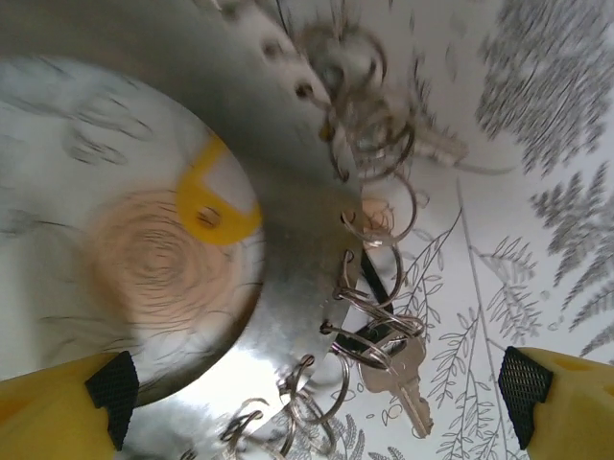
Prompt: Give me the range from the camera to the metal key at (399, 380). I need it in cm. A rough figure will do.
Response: about 13 cm

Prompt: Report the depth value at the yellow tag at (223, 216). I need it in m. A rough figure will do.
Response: about 0.10 m

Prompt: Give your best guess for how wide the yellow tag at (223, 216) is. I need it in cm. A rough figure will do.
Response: about 2 cm

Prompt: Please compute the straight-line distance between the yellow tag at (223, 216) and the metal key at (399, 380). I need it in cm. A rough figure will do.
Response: about 9 cm

